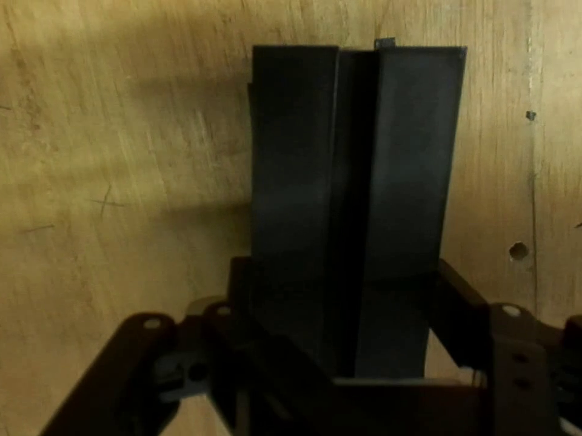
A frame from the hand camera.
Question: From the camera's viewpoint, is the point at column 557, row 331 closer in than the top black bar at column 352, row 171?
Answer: yes

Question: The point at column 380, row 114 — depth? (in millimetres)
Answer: Somewhere near 140 mm.

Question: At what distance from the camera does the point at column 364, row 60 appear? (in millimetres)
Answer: Roughly 145 mm from the viewpoint.

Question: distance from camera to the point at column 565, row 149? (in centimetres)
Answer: 23.1 cm, roughly.

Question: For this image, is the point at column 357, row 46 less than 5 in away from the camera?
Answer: no

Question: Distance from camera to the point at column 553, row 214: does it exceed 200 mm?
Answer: yes

